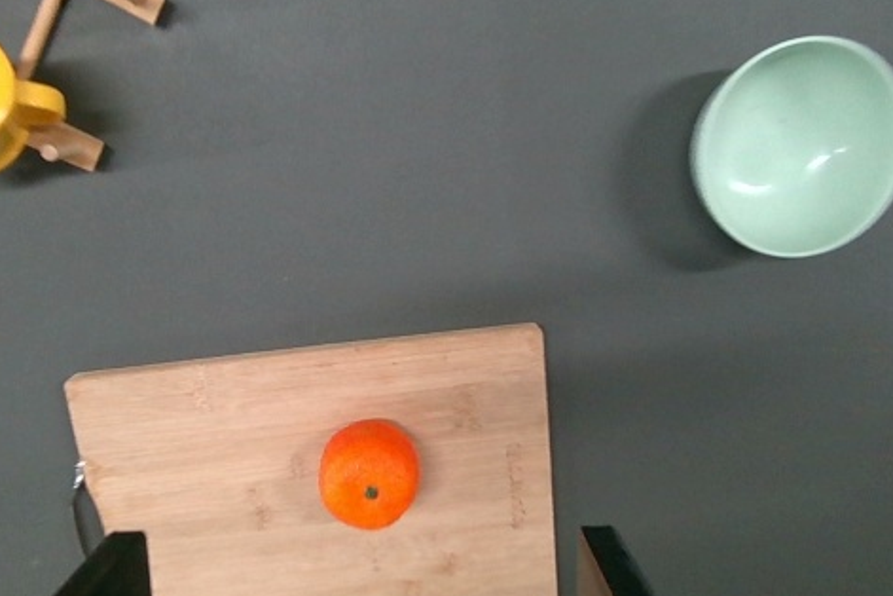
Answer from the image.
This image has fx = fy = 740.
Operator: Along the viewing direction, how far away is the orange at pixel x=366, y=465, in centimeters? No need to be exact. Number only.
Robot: 47
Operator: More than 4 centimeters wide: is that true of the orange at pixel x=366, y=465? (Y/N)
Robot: Y
